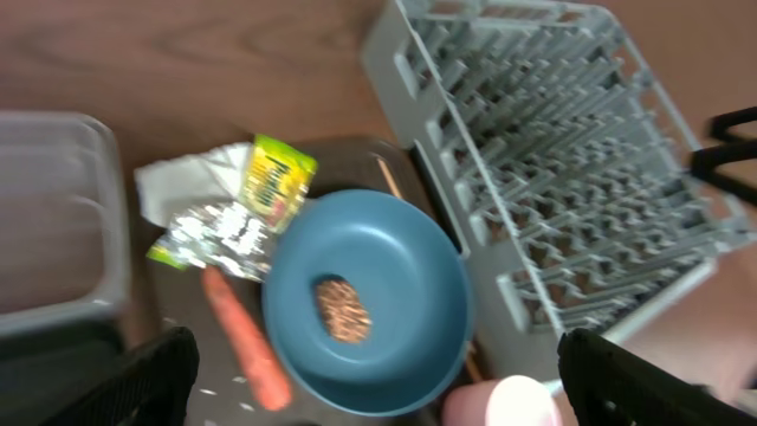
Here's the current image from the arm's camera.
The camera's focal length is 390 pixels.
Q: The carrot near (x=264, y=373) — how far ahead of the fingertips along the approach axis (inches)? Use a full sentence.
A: Projected onto the approach axis, the distance from the fingertips to the carrot near (x=264, y=373) comes to 5.8 inches.
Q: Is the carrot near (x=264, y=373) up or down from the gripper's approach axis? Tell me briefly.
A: The gripper should go down.
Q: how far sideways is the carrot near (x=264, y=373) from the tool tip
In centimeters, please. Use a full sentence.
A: The left/right gap between the gripper fingers and the carrot near (x=264, y=373) measures 9.3 centimeters left.
